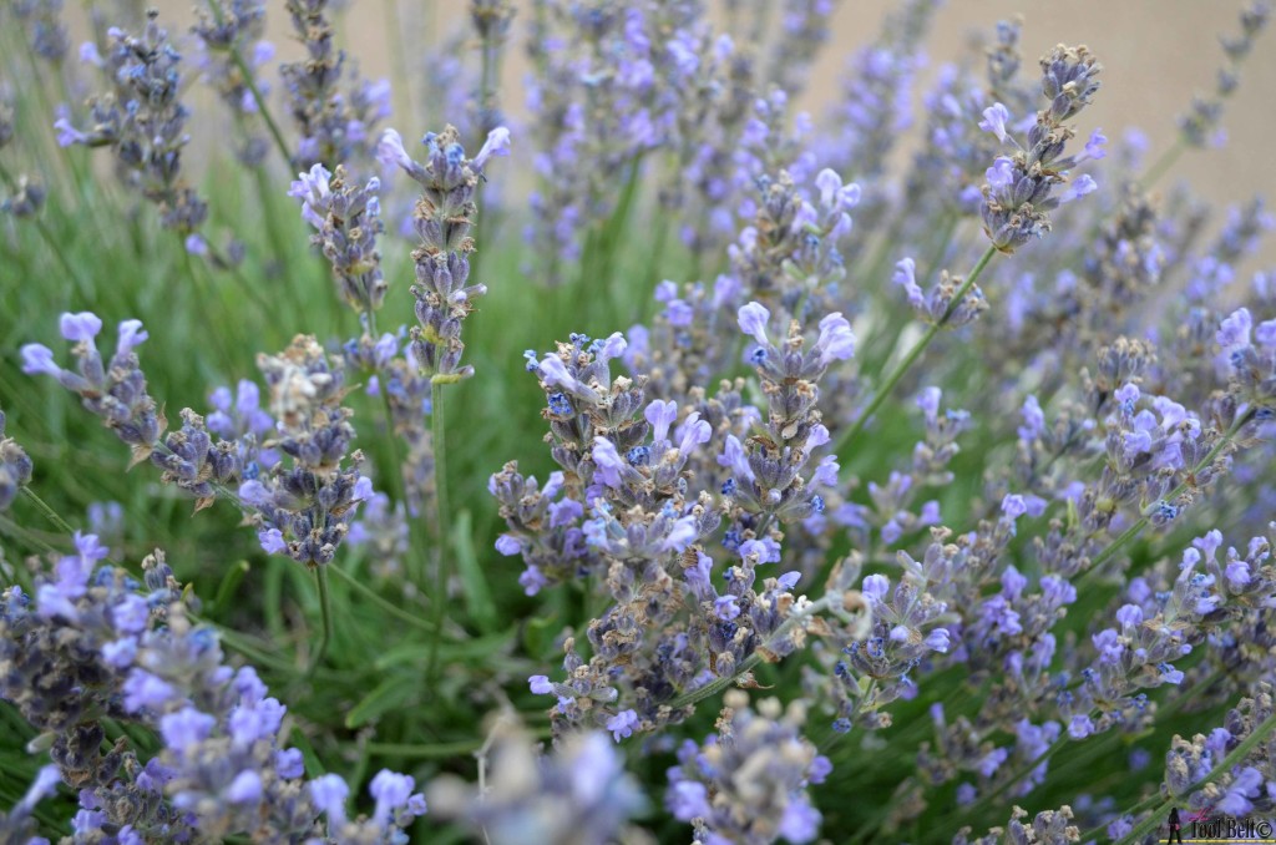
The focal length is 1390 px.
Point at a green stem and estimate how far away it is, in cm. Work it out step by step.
Pixel: (439, 517)
Endpoints: (436, 377), (436, 678)
Span in pixels = 678 - 377 = 301 px
Real span: about 5.7 cm
Depth = focal length * real span / span in pixels = 1390 * 5.7 / 301 = 26.3 cm
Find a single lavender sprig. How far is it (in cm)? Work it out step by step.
Pixel: (444, 244)
Endpoints: (441, 381), (444, 128)
Span in pixels = sqrt((444 - 441)^2 + (381 - 128)^2) = 253 px
Real span: about 4.4 cm
Depth = focal length * real span / span in pixels = 1390 * 4.4 / 253 = 24.2 cm
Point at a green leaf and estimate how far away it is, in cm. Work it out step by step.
Pixel: (474, 577)
Endpoints: (459, 514), (487, 632)
Span in pixels = sqrt((487 - 459)^2 + (632 - 514)^2) = 121 px
Real span: about 2.9 cm
Depth = focal length * real span / span in pixels = 1390 * 2.9 / 121 = 33.3 cm
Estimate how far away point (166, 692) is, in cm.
20.0
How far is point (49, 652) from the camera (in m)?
0.220
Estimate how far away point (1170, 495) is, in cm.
26.4
